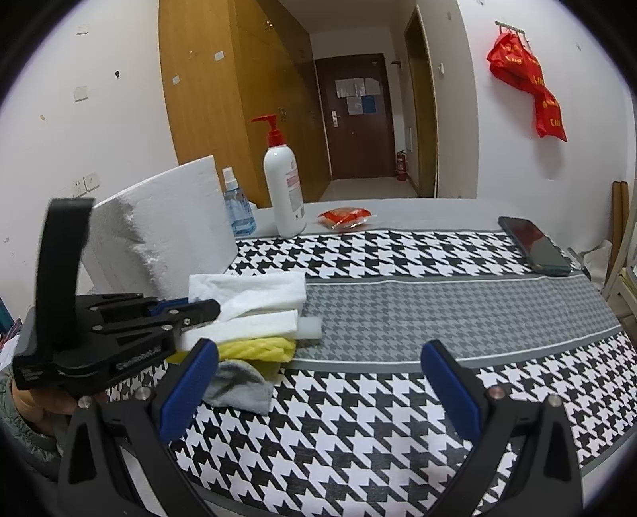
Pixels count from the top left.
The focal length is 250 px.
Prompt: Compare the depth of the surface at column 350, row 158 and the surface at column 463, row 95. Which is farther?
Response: surface at column 350, row 158

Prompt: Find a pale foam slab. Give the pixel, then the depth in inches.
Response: column 310, row 328, 8.2 in

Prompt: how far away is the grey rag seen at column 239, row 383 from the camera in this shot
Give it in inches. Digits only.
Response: 6.3

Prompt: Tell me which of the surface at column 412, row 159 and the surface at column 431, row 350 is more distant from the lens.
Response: surface at column 412, row 159

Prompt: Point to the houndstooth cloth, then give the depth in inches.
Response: column 378, row 417, 5.5 in

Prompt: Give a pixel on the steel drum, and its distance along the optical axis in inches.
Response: no steel drum in this image

